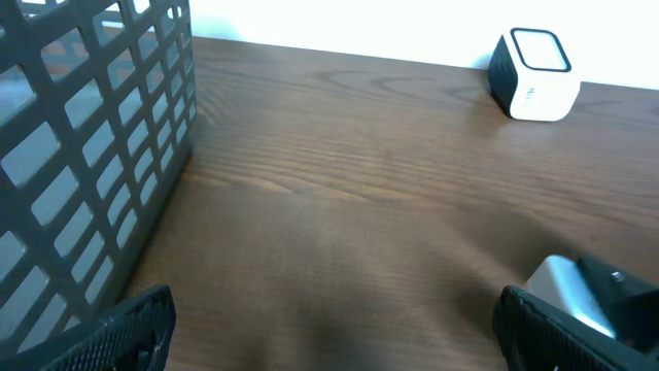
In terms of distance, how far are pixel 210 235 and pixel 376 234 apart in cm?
13.7

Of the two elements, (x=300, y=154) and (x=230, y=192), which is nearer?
(x=230, y=192)

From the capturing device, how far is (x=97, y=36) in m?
0.166

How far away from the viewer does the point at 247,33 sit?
54.6 centimetres

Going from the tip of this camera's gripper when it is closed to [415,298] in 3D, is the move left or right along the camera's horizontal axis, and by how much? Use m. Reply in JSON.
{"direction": "right", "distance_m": 0.063}

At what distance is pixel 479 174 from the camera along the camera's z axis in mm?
362

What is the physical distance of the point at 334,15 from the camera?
523mm

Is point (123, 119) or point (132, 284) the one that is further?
point (132, 284)

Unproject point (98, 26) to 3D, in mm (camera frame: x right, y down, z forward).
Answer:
(-122, -83, 172)

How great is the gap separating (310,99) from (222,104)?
110mm

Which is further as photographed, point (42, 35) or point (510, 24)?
point (510, 24)

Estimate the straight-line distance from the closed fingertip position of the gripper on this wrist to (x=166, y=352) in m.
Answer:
0.050

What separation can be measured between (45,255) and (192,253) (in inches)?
4.44

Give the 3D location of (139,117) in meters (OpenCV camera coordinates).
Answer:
(-0.128, -0.045, 0.221)

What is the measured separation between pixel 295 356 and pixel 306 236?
9.5cm

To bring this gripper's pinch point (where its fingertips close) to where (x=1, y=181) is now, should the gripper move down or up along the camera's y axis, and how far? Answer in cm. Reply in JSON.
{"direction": "up", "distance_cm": 3.5}

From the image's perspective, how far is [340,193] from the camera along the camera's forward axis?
0.319 metres

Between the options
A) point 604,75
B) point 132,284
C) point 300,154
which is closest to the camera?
point 132,284

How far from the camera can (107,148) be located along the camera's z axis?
18.3cm

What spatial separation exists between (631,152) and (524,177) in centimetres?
19.2

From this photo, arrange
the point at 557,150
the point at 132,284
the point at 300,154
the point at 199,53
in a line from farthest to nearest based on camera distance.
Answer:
the point at 199,53
the point at 557,150
the point at 300,154
the point at 132,284

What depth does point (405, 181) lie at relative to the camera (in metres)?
0.340

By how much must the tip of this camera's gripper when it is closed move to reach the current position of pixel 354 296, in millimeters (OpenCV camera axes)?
(18, 46, 148)

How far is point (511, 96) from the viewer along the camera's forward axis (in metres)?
0.441

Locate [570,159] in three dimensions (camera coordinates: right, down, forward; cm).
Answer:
(29.0, -3.3, 40.2)

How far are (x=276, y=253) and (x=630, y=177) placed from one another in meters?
0.419

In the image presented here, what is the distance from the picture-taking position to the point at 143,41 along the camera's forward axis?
0.217 metres
